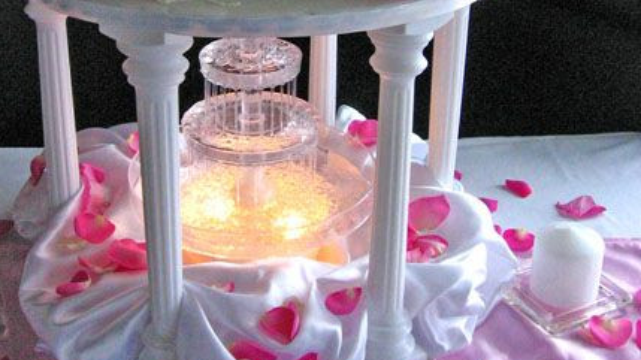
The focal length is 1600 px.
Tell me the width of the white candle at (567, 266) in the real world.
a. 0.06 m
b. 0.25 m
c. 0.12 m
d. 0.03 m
a.
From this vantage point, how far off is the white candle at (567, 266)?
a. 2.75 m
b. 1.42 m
b.
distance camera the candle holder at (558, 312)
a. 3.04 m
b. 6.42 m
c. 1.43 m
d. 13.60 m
c.
